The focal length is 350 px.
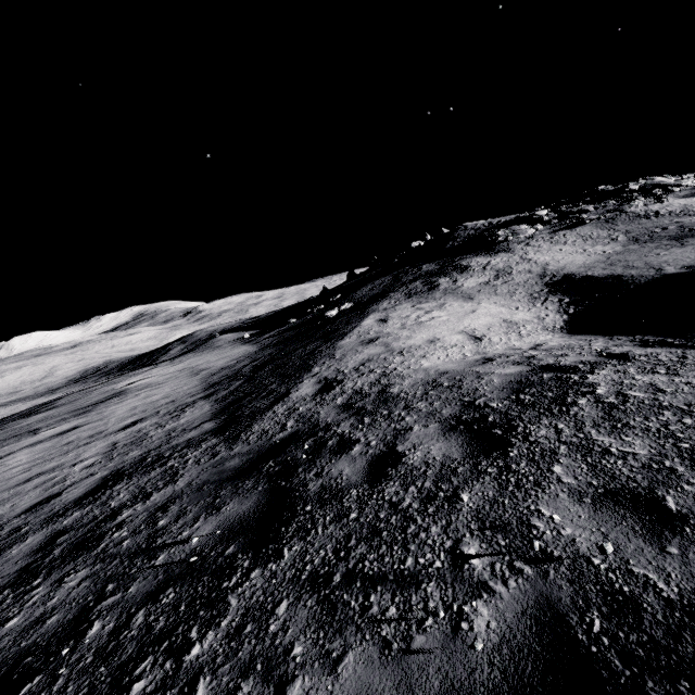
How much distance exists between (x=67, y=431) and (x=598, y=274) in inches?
740

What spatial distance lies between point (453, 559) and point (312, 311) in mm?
26310

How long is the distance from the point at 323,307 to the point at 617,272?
64.3ft

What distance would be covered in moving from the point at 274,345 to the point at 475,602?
1729 centimetres

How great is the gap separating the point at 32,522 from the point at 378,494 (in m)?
5.21

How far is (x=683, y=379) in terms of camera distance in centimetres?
346

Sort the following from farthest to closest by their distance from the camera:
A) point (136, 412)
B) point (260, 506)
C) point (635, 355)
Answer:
point (136, 412) > point (635, 355) > point (260, 506)

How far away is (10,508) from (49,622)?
446 centimetres

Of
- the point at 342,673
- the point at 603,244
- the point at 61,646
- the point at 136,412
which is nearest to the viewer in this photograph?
the point at 342,673

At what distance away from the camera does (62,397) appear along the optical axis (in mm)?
18172

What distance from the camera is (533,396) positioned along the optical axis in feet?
13.2

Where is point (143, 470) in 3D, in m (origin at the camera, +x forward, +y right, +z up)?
(5.71, -3.34, -2.02)

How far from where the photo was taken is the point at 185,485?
181 inches

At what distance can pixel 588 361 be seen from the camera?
5070 mm

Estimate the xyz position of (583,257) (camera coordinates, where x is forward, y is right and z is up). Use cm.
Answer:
(1634, 1111, 421)

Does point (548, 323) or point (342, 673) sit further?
point (548, 323)

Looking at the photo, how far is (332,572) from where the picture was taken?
230 cm

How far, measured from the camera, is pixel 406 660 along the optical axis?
1.62 meters

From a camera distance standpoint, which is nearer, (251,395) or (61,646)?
(61,646)

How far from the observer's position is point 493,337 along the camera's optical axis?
8.77 m

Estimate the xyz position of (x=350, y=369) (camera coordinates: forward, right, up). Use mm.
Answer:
(7855, 61, -503)

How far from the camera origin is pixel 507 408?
3.91 meters

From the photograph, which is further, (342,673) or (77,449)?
(77,449)
